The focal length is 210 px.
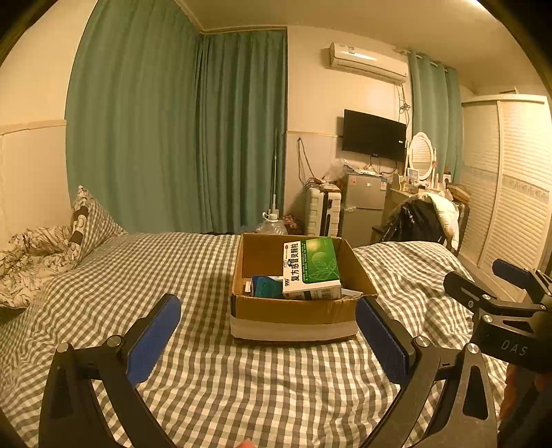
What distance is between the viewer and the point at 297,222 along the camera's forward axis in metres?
2.066

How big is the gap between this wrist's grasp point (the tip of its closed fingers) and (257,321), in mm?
175

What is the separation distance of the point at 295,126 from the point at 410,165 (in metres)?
1.299

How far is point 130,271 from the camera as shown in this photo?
1.571ft

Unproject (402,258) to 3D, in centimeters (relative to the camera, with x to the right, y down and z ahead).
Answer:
(39.4, 6.7, 53.7)

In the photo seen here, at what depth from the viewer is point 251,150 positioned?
2.070 meters

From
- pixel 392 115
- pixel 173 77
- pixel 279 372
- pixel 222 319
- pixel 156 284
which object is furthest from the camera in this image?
pixel 392 115

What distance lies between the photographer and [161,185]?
4.699 ft

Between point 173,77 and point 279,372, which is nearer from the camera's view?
point 279,372

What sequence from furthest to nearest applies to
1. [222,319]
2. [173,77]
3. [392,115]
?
[392,115] > [173,77] > [222,319]

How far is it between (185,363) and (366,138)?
7.407ft

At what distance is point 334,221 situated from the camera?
178.6 cm

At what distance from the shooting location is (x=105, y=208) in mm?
886

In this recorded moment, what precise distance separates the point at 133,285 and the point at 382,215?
1986 millimetres

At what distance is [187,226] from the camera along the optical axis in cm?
200.3

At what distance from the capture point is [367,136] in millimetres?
1816

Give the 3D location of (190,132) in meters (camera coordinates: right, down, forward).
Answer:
(-0.782, -1.041, 1.855)

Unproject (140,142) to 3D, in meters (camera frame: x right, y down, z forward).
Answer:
(-0.831, -0.610, 1.097)

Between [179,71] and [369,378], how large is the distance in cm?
222.1

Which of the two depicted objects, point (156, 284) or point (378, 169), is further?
point (378, 169)

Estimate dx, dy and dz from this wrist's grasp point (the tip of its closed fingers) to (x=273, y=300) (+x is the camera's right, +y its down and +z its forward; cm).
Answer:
(0.6, 4.8, 13.5)

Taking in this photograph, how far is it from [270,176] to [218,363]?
207.8cm

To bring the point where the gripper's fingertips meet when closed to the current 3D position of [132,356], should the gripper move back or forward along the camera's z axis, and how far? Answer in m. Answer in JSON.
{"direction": "back", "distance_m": 0.072}

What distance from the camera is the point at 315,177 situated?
2.051 metres

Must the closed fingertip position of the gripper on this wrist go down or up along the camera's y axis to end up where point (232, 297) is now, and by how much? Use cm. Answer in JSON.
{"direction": "down", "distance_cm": 4.6}

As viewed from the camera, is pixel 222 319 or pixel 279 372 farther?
pixel 222 319
